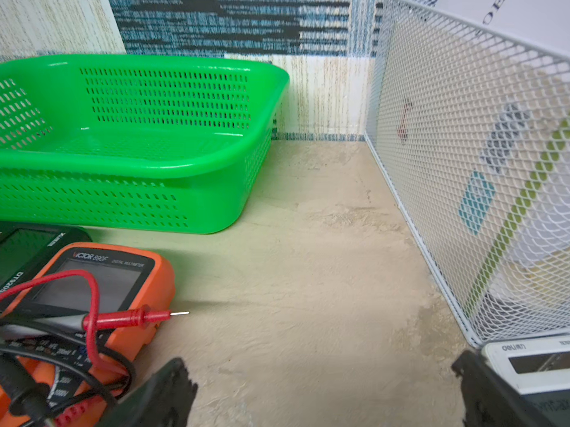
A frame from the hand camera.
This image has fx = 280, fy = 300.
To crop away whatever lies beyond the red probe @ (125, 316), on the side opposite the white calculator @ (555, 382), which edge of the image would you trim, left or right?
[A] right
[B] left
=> [B] left
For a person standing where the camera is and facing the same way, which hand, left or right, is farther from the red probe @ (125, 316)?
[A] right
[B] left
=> [A] right
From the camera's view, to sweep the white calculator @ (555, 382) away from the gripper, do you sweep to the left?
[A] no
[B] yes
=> [A] no
